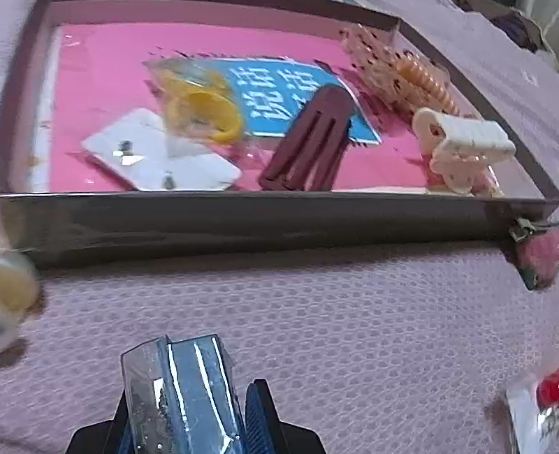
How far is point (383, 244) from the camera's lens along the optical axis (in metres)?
0.20

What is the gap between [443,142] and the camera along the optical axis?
0.725 feet

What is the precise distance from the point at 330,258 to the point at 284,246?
0.075 feet

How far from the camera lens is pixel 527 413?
0.16 m

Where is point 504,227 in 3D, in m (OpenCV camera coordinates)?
(0.131, -0.004, 0.224)

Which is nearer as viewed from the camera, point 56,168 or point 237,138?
point 56,168

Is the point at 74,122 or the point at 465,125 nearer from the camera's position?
the point at 74,122

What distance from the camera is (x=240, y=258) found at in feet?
0.55

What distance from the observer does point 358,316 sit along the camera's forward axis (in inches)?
6.61

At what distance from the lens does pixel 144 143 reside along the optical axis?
7.13 inches

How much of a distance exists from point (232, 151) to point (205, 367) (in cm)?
13.5

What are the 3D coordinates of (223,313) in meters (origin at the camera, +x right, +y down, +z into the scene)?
(-0.020, 0.031, 0.150)

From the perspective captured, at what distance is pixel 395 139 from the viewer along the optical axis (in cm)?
26.8

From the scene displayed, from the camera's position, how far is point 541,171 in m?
0.25

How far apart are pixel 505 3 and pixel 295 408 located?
2.09 metres

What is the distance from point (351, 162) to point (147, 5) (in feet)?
0.62

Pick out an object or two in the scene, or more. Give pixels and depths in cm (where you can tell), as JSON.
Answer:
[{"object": "white earring card", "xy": [160, 160], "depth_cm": 17.8}, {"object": "clear bag", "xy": [197, 107]}, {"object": "small blue packet", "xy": [191, 429], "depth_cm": 8.3}]

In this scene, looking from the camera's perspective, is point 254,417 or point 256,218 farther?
point 256,218
